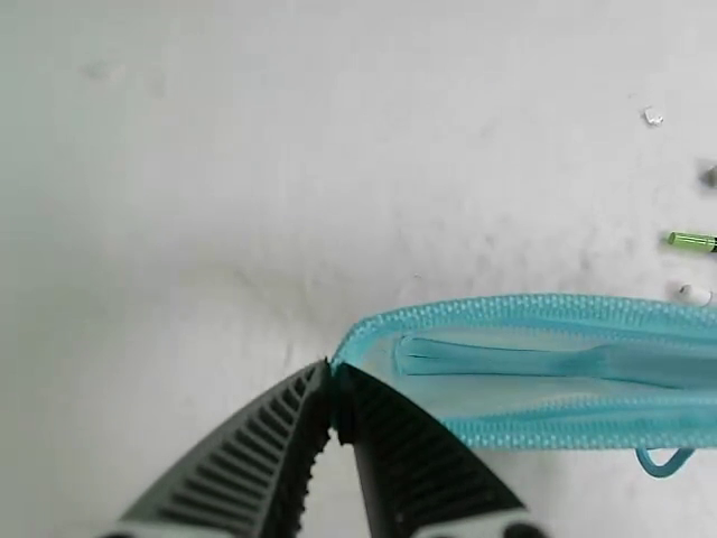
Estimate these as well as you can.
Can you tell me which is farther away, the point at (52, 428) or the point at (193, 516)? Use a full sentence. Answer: Of the point at (52, 428) and the point at (193, 516), the more distant from the viewpoint is the point at (52, 428).
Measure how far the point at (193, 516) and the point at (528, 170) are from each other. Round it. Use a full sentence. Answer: distance from the point at (193, 516) to the point at (528, 170) is roughly 26 cm
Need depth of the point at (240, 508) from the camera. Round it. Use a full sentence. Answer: The camera depth at the point at (240, 508) is 8 cm.
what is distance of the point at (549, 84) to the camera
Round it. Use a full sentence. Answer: Along the camera's viewing axis, the point at (549, 84) is 29 cm out.
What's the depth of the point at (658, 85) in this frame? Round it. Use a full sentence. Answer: In camera coordinates, the point at (658, 85) has a depth of 29 cm.
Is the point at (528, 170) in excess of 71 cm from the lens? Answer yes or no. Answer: No
